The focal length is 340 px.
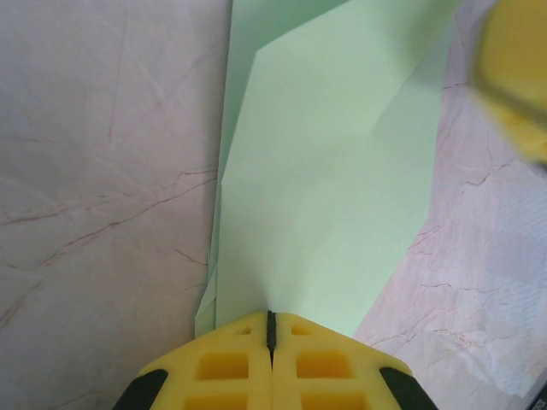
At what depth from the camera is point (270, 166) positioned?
3.56 inches

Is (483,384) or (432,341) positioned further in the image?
(483,384)

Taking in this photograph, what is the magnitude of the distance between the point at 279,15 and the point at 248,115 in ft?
0.09

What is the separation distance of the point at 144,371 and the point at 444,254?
0.14 metres

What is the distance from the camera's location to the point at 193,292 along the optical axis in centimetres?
8.0

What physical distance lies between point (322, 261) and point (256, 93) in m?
0.06

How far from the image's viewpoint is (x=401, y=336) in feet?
0.48

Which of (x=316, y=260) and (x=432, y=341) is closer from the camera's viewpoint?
(x=316, y=260)

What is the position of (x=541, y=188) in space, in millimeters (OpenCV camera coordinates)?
(192, -13, 234)

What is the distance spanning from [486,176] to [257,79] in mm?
147

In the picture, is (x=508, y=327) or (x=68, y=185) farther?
(x=508, y=327)

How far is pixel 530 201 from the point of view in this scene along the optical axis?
0.22m

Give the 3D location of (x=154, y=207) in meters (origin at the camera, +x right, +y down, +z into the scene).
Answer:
(-0.024, 0.000, 0.070)

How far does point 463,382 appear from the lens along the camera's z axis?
0.21 m

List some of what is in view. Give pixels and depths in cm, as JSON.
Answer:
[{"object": "paper", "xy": [324, 171], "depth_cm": 10.3}]

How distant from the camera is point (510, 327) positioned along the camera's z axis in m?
0.25

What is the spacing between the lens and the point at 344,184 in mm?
109

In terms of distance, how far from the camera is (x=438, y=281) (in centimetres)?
15.9
